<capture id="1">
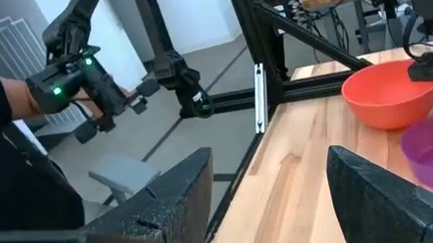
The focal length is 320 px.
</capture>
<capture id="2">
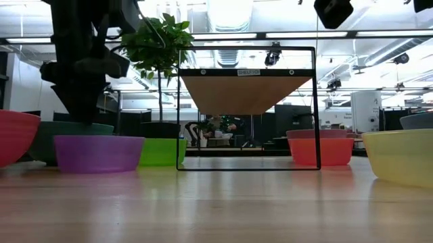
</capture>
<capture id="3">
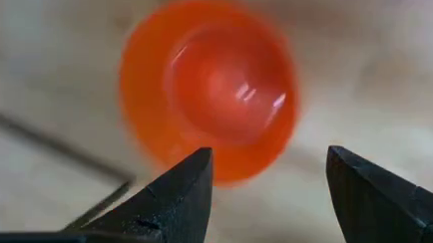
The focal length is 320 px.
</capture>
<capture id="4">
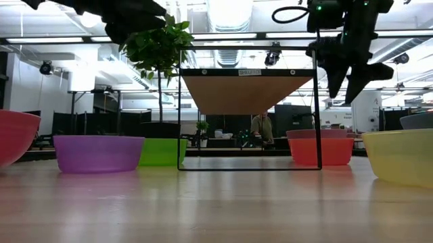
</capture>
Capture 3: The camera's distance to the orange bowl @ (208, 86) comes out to 25 centimeters.
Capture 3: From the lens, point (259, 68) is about 24 centimeters away.
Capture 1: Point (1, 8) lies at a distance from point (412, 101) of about 437 centimeters.
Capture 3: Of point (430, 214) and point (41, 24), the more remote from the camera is point (41, 24).
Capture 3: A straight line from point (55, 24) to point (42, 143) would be 11 centimeters long.
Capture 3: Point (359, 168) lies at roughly 8 centimeters from the camera.
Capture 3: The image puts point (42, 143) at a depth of 32 centimeters.
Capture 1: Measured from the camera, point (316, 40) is 64 centimeters away.
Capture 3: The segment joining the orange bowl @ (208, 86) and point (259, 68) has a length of 4 centimeters.
